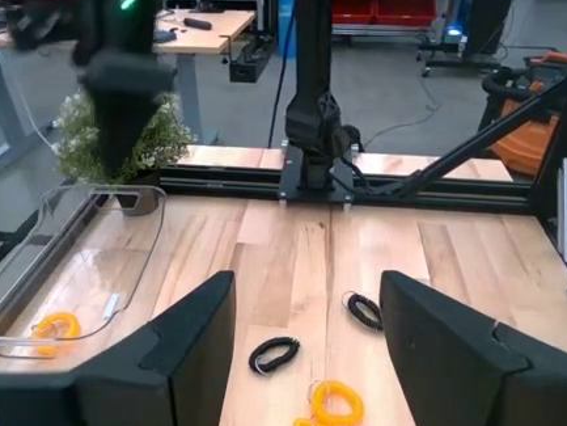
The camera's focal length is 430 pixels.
To bring the orange-yellow spring keychain seen at [325, 424] and the gripper together by moving only the orange-yellow spring keychain seen at [325, 424], which way should it go in the camera view: left or right? Return JSON.

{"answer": "left"}

Would telling the robot to swing its gripper rightward in the camera frame send it away from it or toward it, with respect to the orange-yellow spring keychain seen at [325, 424]? Return JSON.

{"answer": "toward it"}

